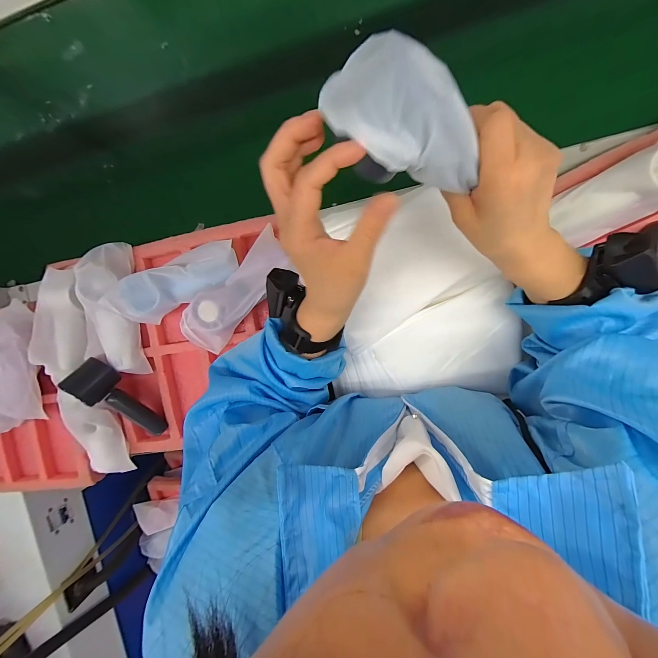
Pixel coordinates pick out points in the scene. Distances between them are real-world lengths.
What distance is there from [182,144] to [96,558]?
1061mm

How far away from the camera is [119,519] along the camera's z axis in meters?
0.703

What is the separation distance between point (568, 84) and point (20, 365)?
95.5 centimetres

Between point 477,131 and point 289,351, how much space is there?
23.7 cm

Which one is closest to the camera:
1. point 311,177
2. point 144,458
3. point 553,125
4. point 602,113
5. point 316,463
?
point 311,177

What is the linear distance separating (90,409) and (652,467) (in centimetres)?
60.3

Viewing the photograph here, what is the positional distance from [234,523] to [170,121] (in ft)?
3.237

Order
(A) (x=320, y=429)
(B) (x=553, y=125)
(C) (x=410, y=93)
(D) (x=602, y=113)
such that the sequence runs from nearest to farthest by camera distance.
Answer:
(C) (x=410, y=93) → (A) (x=320, y=429) → (D) (x=602, y=113) → (B) (x=553, y=125)

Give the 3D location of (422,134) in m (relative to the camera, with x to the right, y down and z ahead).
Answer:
(0.054, -0.112, 0.164)

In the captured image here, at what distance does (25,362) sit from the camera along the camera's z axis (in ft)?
1.400

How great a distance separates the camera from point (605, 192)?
31.3 centimetres

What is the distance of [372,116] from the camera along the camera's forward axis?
15.7cm

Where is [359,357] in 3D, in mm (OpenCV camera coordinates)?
(42, 40, 393)

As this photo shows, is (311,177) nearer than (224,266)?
Yes

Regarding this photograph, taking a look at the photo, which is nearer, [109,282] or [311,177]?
[311,177]

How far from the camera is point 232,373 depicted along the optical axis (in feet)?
1.171

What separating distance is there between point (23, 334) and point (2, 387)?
109mm

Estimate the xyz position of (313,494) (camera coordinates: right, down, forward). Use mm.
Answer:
(-12, 124, 213)

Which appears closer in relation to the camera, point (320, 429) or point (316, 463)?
point (316, 463)

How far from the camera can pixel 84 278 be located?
0.395 m

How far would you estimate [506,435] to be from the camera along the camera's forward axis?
9.25 inches

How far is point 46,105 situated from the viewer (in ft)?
1.490

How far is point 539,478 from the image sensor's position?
17.4 centimetres
